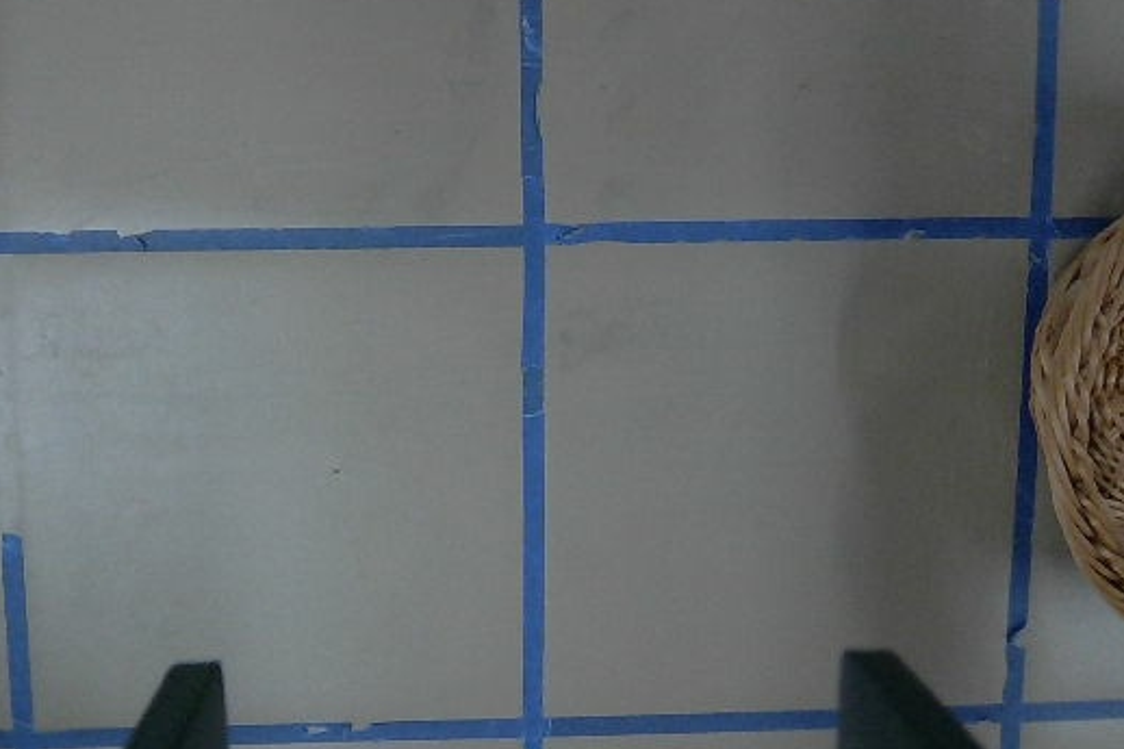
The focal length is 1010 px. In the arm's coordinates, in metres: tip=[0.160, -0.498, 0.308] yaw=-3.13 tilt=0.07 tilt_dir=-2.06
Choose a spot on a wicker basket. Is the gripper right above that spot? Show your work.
Wicker basket: pixel (1086, 363)
Where the gripper would land: (462, 413)
Gap right in the image ≈ 0.248 m
Gap up in the image ≈ 0.024 m
Image right, in the arm's axes = (cos(yaw), sin(yaw)) = (cos(-3.13), sin(-3.13)) = (-1.000, -0.012)
Image up, in the arm's axes = (-sin(yaw), cos(yaw)) = (0.012, -1.000)
Move = gap right × image right + gap up × image up = 0.248 × (-1.000, -0.012) + 0.024 × (0.012, -1.000) = (-0.248, -0.027) m
New position = tip + move = (0.160, -0.498) + (-0.248, -0.027) = (-0.088, -0.525) m
Distance to move = √((-0.248)² + (-0.027)²) = 0.249 m
Lined up (within 0.02 m)? 0.249 ≥ 0.02, so no
